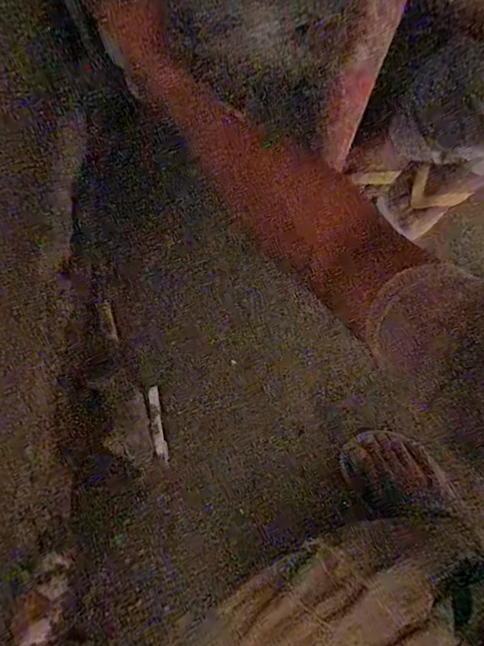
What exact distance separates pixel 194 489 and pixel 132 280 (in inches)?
11.54

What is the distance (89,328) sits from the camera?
0.55 meters

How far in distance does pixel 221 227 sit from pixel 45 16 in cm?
26.5

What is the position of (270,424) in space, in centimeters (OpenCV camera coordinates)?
(4.0, 14.3, 60.2)

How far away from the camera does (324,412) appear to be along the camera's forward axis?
59.5cm

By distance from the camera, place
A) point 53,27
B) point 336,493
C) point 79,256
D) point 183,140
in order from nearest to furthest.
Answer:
point 53,27 → point 183,140 → point 79,256 → point 336,493

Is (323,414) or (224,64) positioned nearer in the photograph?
(224,64)

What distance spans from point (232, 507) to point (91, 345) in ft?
0.95

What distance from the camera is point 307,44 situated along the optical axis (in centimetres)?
35.0

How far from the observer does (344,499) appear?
0.58 meters

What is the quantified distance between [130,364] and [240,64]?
0.37 meters

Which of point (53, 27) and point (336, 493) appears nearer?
point (53, 27)

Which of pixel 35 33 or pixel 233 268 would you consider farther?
pixel 233 268

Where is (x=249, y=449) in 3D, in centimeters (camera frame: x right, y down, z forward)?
(1.1, 17.7, 59.6)

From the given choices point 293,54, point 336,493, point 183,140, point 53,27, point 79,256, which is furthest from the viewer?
point 336,493

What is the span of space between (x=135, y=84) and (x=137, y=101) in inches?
0.66

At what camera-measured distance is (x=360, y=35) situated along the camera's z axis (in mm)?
307

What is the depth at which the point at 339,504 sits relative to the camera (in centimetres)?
57.8

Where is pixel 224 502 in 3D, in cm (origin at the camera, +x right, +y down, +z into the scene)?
(-2.4, 24.5, 58.6)

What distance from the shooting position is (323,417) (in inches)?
23.41

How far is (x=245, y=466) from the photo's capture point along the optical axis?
59.3cm

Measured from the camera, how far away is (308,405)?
23.54 inches

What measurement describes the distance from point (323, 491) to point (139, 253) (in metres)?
0.40
